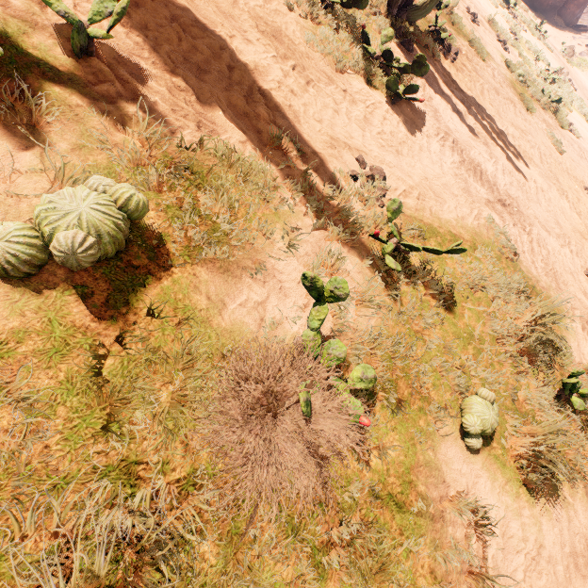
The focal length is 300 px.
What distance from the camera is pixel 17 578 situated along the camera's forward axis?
911 millimetres

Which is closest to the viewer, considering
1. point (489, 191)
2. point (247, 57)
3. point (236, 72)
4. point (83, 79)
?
point (83, 79)

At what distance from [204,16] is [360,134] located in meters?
1.90

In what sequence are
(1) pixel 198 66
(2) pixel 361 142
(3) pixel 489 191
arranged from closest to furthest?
(1) pixel 198 66
(2) pixel 361 142
(3) pixel 489 191

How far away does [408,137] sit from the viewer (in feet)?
12.9

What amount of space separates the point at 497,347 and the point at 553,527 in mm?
1452

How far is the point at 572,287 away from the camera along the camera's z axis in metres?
4.55

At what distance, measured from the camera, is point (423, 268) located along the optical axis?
297 centimetres

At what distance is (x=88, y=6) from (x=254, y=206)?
1849mm

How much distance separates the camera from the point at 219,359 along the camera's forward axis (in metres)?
1.62

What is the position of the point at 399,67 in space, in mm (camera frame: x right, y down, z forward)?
(1423, -3067, 4081)

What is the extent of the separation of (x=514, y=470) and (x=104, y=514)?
2.91m

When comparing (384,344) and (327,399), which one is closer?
(327,399)

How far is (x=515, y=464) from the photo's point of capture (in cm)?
247

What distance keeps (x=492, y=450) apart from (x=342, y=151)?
3.04m

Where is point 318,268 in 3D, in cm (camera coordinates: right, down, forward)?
(17, -19, 217)

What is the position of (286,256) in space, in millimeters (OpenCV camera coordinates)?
(-50, -271, 2188)

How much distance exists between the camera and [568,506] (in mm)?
2600

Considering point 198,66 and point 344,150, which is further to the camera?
point 344,150

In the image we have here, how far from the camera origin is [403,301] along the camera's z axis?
2.65 m

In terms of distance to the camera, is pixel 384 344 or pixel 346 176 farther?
pixel 346 176

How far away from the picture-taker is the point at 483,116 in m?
5.99

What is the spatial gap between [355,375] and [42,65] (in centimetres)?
261
